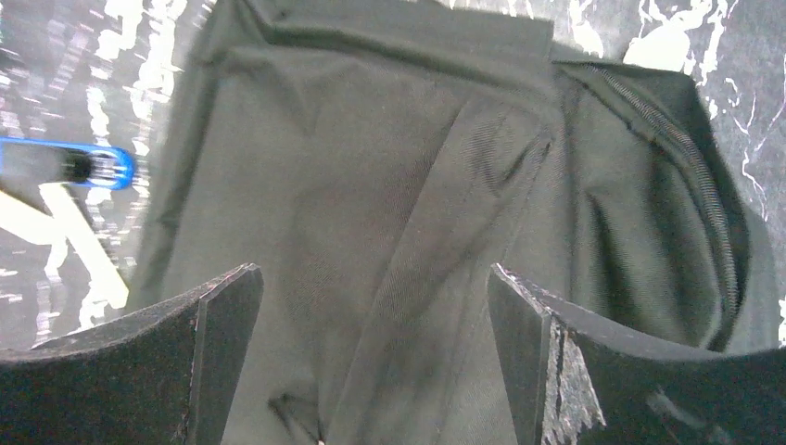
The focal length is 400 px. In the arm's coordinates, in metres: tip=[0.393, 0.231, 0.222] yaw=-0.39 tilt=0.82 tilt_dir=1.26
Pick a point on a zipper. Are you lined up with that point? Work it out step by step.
Zipper: at (690, 156)
Spot straight below the gripper: (402, 234)
Error right in the image: about 0.170 m
Error up in the image: about 0.052 m
Image right, in the arm's axes = (cos(yaw), sin(yaw)) = (cos(-0.39), sin(-0.39)) = (0.925, -0.380)
Image up, in the arm's axes = (-sin(yaw), cos(yaw)) = (0.380, 0.925)
Move = error right * image right + error up * image up = 0.170 * (0.925, -0.380) + 0.052 * (0.380, 0.925) = (0.177, -0.017) m
New position = tip + move = (0.393, 0.231) + (0.177, -0.017) = (0.570, 0.214) m
Length of the move = sqrt(0.177^2 + (-0.017)^2) = 0.178 m
Lined up (within 0.02 m)? 0.178 >= 0.02, so no
